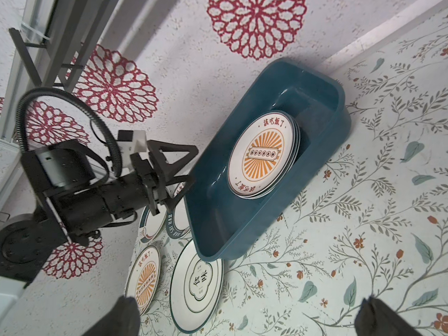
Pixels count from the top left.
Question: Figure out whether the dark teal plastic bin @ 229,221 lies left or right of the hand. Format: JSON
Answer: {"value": "left"}

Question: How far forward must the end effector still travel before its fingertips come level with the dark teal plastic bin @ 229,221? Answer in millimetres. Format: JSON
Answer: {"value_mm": 341}

